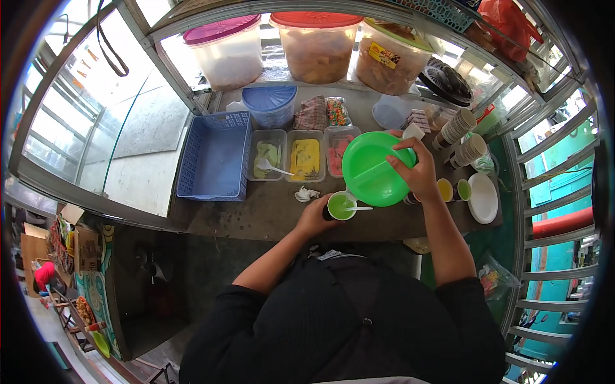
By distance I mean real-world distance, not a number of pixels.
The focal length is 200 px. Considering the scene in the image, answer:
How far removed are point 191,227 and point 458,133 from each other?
953 millimetres

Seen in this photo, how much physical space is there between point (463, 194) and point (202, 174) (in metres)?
0.91

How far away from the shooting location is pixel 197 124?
585 mm

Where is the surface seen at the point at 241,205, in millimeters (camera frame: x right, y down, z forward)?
(-205, 49, 581)

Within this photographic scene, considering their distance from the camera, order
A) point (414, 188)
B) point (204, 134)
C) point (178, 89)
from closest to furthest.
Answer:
1. point (414, 188)
2. point (178, 89)
3. point (204, 134)

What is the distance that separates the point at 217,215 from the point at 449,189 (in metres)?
0.75

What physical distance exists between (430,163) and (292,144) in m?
0.44

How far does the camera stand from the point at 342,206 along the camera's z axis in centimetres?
50.6

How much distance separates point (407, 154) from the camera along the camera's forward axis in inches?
13.17

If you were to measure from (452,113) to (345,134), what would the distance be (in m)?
0.47

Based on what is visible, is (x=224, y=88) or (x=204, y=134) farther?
(x=204, y=134)

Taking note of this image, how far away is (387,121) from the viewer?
25.66 inches

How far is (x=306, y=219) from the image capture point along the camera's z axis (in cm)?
51.0

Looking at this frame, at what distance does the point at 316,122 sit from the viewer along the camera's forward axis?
641mm

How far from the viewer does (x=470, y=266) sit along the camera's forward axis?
0.28 m

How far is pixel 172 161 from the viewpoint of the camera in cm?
50.5

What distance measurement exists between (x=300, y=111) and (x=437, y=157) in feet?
1.92

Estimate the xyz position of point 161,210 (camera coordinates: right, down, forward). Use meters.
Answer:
(-0.432, 0.063, 0.461)

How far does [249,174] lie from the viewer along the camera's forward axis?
0.60 meters

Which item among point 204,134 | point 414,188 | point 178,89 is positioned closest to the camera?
point 414,188

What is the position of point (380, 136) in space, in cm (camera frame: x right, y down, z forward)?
(14.4, -10.6, 36.3)

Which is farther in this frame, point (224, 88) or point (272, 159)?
point (272, 159)

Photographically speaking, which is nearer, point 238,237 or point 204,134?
point 238,237
